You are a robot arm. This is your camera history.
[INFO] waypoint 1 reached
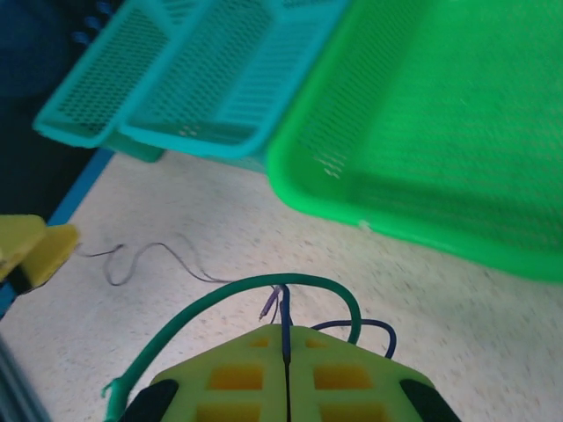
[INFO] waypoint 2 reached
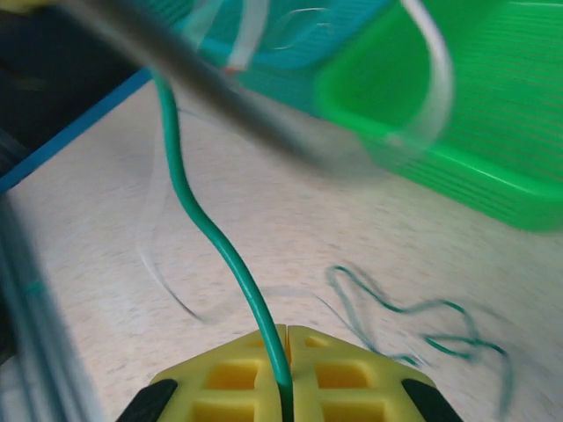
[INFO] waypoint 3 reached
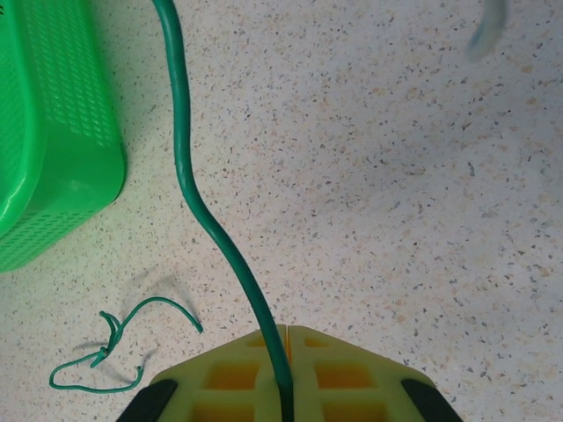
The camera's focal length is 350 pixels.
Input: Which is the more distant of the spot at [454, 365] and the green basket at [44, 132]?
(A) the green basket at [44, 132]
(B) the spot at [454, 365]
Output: (A)
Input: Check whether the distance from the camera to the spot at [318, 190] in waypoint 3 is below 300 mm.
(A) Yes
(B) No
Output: (A)
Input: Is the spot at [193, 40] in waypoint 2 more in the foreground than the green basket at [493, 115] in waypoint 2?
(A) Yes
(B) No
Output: (B)
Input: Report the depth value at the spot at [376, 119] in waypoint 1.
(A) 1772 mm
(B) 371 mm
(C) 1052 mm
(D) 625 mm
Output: (B)
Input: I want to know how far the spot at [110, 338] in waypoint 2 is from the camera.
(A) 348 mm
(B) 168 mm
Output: (A)
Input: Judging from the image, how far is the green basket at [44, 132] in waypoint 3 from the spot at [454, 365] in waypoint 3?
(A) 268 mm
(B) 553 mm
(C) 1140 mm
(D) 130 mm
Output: (A)
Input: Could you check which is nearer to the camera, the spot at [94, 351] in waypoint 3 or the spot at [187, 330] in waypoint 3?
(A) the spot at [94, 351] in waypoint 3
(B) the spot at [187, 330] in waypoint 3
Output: (B)
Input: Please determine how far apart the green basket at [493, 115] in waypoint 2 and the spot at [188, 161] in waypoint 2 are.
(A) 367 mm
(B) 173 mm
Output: (A)
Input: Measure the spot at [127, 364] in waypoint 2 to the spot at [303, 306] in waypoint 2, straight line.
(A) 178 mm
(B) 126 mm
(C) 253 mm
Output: (A)
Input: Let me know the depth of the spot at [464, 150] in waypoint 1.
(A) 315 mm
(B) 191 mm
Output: (A)
